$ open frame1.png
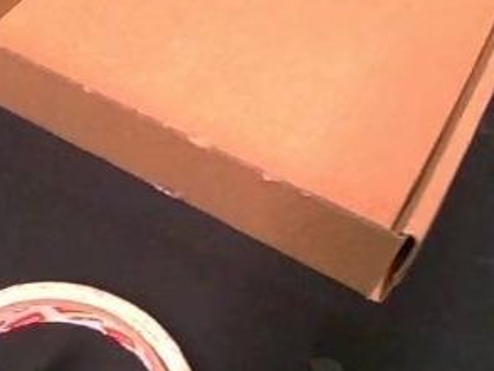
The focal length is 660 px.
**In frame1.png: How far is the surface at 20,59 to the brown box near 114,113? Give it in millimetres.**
40

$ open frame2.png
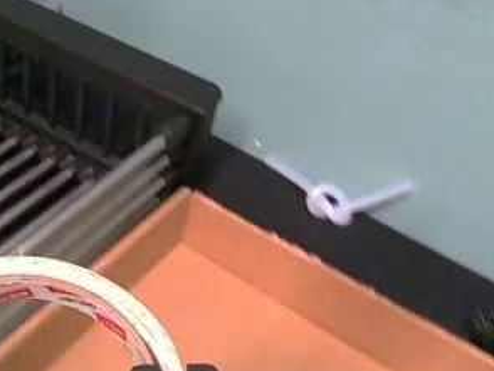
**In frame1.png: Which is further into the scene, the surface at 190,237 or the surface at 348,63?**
surface at 348,63

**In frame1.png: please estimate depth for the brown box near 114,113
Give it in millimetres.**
216

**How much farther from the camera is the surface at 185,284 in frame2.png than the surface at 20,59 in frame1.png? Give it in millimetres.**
149

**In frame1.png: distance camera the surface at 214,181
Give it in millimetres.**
217

